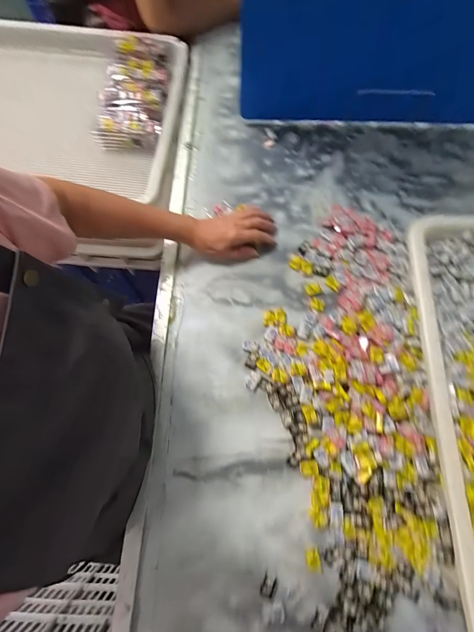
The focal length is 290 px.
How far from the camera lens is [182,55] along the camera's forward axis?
0.718 metres

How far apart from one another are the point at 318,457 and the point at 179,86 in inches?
34.74

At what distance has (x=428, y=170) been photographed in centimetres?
62.2

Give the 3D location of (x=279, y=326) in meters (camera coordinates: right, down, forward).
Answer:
(0.073, 0.019, 0.507)

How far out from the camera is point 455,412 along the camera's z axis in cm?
42.7

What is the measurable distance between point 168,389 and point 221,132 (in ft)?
1.881

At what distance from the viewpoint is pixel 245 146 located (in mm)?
627

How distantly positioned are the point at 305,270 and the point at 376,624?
0.513 metres

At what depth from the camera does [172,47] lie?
70.3cm

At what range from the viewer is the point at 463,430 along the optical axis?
414mm

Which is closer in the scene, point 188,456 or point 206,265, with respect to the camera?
point 188,456

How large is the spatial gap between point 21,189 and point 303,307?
0.424 m

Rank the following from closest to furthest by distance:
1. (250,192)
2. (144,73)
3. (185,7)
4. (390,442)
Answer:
1. (390,442)
2. (250,192)
3. (144,73)
4. (185,7)

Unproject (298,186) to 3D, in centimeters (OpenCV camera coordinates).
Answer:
(12.7, -26.6, 60.6)

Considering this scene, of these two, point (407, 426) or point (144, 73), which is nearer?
point (407, 426)

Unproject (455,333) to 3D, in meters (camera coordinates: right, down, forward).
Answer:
(0.351, 0.028, 0.472)

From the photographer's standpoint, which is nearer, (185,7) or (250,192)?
(250,192)

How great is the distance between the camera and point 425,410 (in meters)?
0.448

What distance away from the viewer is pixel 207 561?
16.11 inches

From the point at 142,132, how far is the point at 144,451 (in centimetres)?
61.7

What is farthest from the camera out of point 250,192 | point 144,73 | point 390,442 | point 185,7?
point 185,7

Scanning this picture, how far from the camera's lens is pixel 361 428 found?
0.439 meters

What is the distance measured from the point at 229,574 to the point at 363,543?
189 mm
